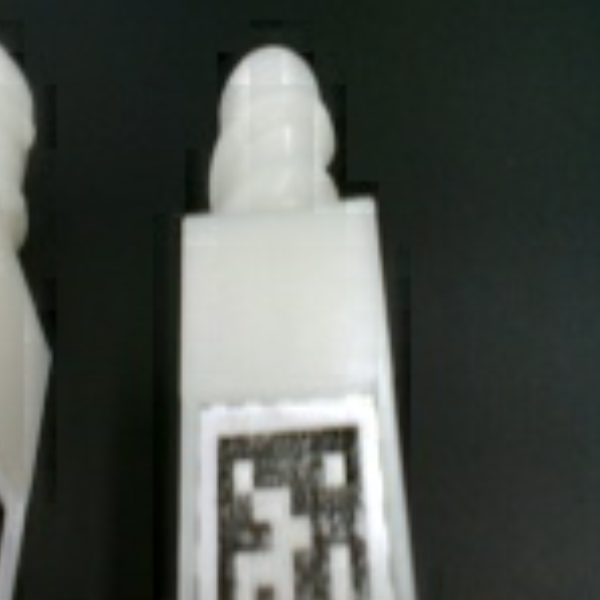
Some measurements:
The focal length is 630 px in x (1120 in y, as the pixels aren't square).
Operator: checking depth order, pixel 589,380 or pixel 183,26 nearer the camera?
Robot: pixel 589,380
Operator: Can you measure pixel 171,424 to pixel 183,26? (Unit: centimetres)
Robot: about 6.2cm
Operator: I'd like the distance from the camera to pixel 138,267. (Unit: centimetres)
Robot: about 13.3cm
